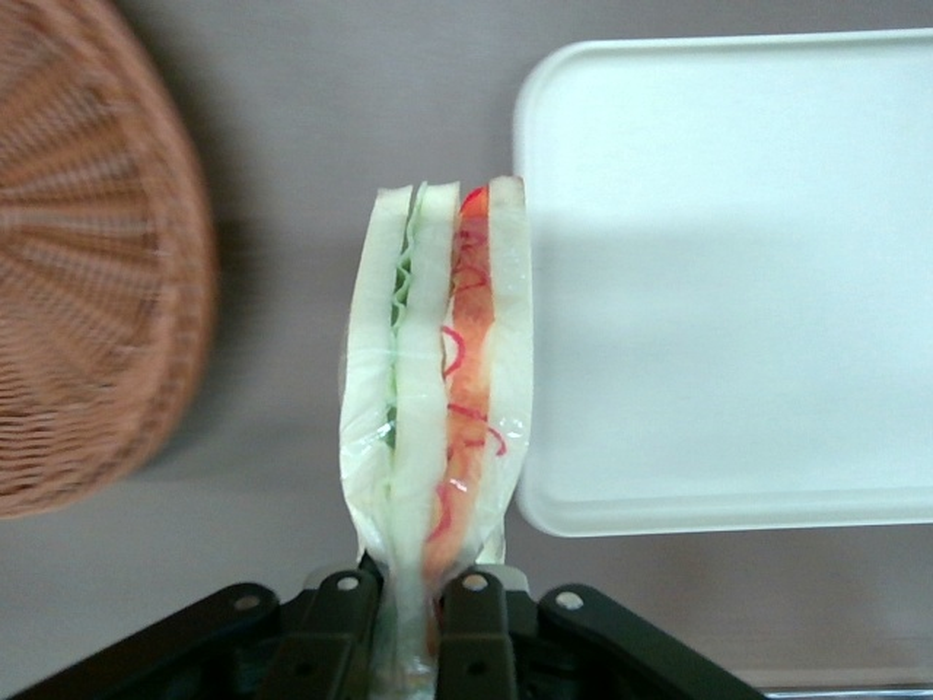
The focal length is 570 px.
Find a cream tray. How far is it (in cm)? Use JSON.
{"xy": [731, 279], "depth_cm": 29.5}
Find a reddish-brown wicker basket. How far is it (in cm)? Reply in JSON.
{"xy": [91, 279], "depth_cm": 27.9}
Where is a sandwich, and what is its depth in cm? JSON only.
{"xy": [438, 366], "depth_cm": 14.3}
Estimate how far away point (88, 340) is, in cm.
29.1
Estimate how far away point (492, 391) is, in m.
0.141
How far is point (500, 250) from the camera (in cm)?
16.2
